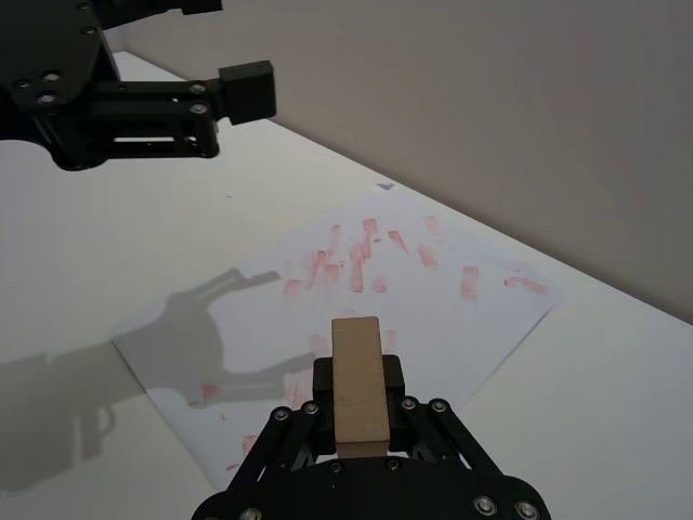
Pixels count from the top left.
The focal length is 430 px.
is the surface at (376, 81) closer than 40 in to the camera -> yes
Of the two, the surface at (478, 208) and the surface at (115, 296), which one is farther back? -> the surface at (478, 208)
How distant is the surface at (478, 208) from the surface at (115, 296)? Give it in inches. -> 13.1 in
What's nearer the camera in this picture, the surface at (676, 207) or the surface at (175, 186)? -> the surface at (676, 207)
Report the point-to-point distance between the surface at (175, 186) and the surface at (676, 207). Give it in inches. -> 17.1 in
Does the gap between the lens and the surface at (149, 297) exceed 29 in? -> no
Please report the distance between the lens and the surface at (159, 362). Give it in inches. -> 11.2 in
